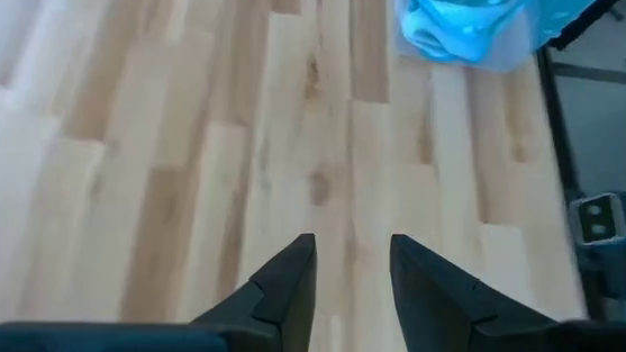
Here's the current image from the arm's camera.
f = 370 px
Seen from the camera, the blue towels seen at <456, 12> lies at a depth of 14 inches.
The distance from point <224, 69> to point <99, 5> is 6 inches.
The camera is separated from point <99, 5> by 15 inches.
